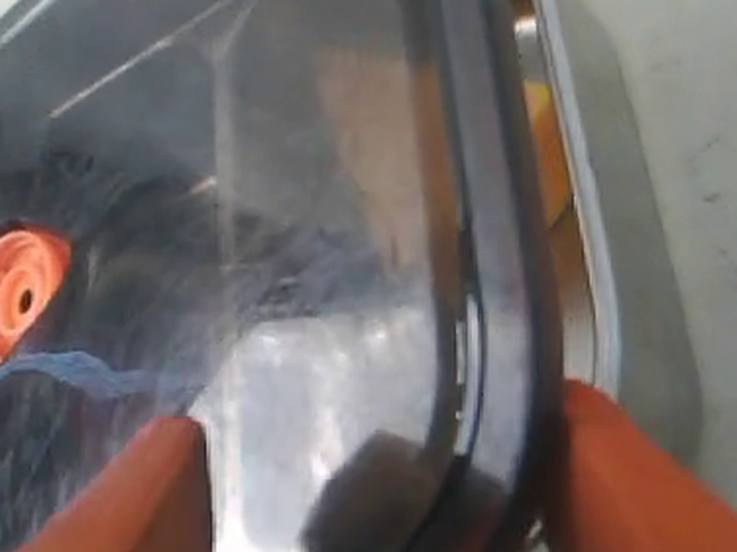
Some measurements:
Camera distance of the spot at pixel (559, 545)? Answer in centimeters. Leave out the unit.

11.8

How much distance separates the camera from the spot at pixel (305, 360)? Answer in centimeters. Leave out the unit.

14.1

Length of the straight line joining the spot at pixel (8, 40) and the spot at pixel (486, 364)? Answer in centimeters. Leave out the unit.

17.0

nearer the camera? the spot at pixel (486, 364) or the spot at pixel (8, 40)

spot at pixel (486, 364)

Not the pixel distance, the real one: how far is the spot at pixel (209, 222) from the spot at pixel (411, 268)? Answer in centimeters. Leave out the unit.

5.0

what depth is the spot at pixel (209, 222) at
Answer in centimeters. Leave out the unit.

16.7

